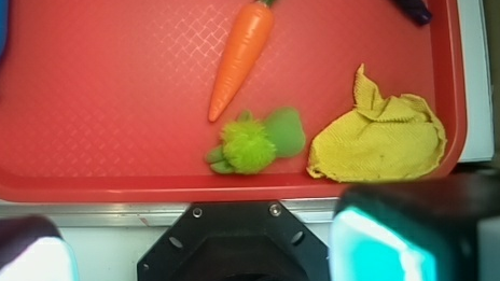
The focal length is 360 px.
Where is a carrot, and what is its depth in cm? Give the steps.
Location: (244, 48)
Edges: (229, 36), (262, 51)
Size in the image = √((262 − 229)² + (51 − 36)²) = 36 px
Real size ≈ 2.8 cm
Depth = focal length × real size ÷ size in the image = 360 × 2.8 ÷ 36 = 28.0 cm
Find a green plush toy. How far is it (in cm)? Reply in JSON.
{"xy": [254, 144], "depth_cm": 25.7}
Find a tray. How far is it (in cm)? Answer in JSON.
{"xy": [94, 182], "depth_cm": 27.7}
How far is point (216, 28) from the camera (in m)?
0.292
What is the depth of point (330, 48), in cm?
29.3
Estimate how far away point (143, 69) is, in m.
0.289
